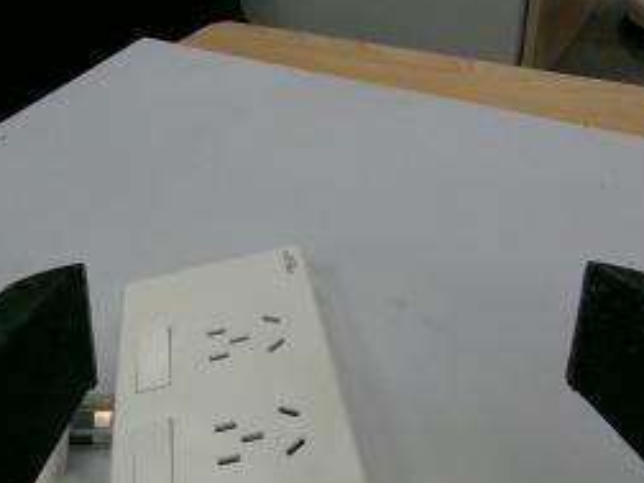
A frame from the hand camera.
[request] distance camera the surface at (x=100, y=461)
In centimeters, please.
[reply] That's 21.4 centimeters.
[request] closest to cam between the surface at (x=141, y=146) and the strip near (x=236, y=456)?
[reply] The strip near (x=236, y=456) is nearer the lens.
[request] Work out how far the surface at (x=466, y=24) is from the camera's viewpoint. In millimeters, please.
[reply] The surface at (x=466, y=24) sits about 1411 millimeters away.
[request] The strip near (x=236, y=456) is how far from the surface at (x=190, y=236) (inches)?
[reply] About 6.0 inches.
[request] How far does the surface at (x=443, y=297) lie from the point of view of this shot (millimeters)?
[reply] I'd say 258 millimeters.
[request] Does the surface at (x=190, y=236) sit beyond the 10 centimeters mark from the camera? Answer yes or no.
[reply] yes
